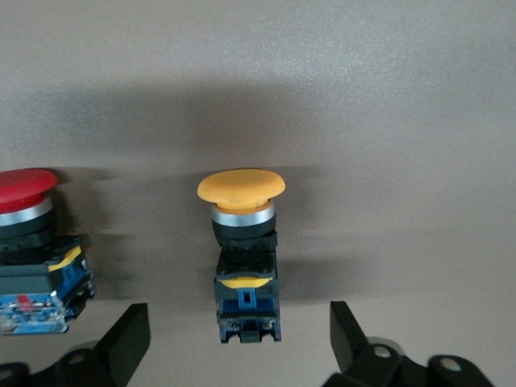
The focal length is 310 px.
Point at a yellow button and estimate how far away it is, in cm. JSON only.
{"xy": [235, 189], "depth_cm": 13.4}
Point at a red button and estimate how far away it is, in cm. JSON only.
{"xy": [22, 185], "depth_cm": 13.8}
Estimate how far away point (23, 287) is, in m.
0.147
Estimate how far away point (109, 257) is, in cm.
17.4
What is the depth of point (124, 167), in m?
0.158
